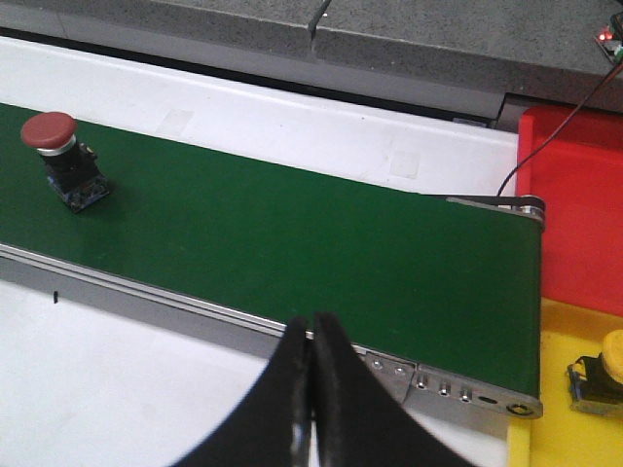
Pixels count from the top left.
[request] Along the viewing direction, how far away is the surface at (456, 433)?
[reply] roughly 0.353 m
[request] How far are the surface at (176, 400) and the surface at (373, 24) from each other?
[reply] roughly 0.422 m
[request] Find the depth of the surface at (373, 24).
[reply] roughly 0.527 m
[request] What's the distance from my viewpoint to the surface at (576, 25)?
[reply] roughly 0.525 m
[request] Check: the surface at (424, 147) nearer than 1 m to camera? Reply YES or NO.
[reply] YES
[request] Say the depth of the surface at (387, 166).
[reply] roughly 0.526 m
